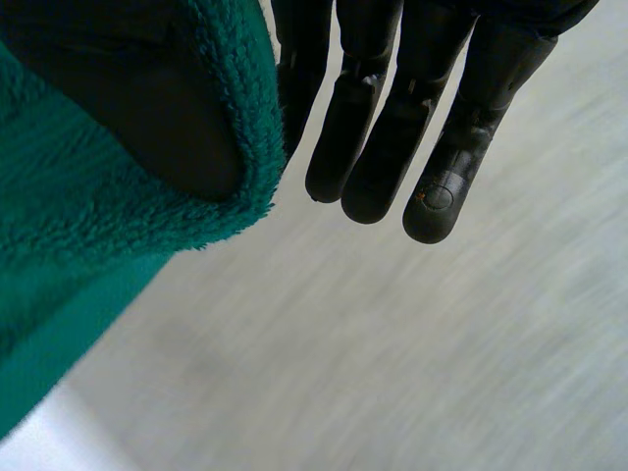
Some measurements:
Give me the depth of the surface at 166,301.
About 529 mm.
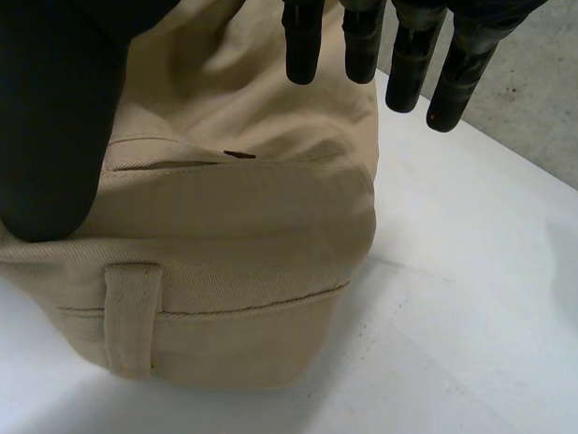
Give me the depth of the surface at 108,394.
About 122 mm.
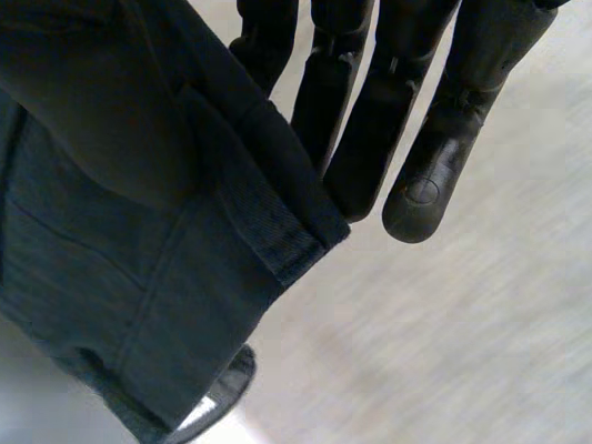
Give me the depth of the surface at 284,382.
About 539 mm.
